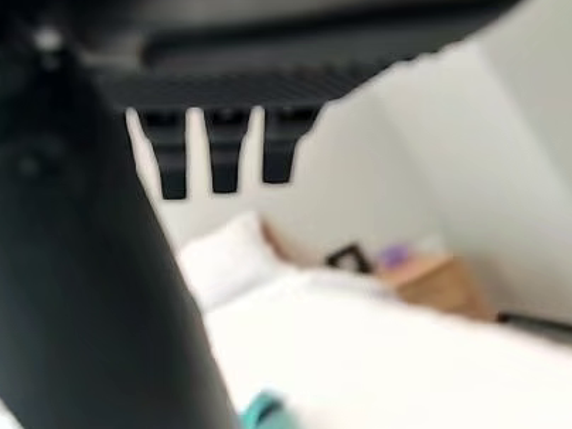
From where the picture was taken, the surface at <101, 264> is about 62 millimeters away.
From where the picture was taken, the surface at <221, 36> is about 61 millimeters away.
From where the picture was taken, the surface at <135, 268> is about 65 millimeters away.
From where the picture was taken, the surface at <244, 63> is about 67 millimeters away.
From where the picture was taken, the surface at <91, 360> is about 66 millimeters away.
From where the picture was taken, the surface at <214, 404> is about 86 millimeters away.
